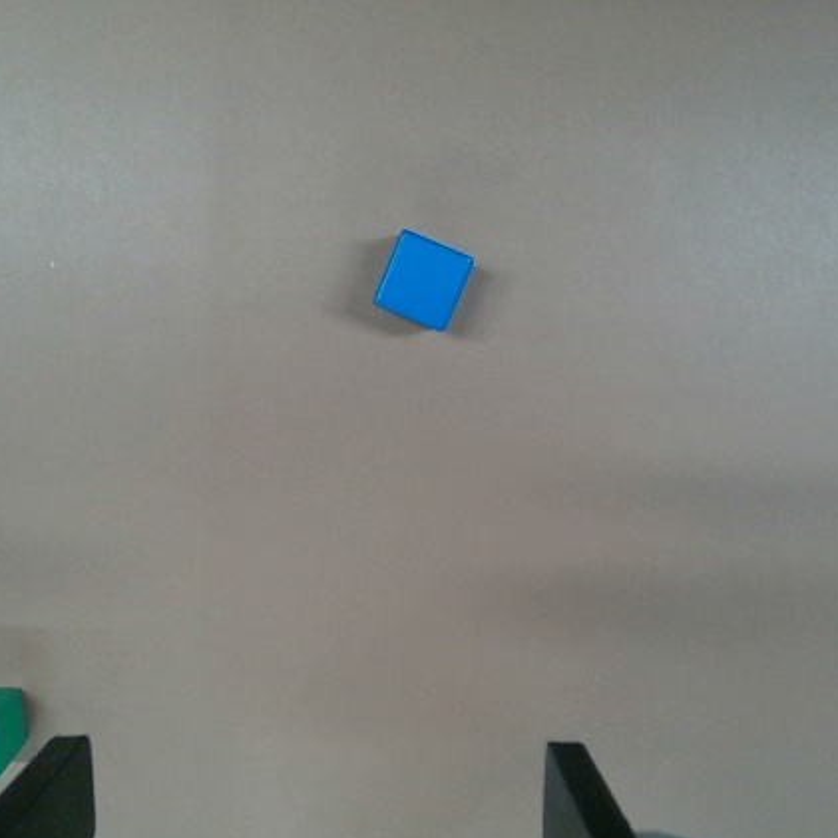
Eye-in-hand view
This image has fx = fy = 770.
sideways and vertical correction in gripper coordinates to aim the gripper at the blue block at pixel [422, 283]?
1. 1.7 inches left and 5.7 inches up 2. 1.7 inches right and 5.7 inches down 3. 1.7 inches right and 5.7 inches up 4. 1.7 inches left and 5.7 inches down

3.

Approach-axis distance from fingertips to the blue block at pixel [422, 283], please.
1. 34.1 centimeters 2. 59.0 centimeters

1.

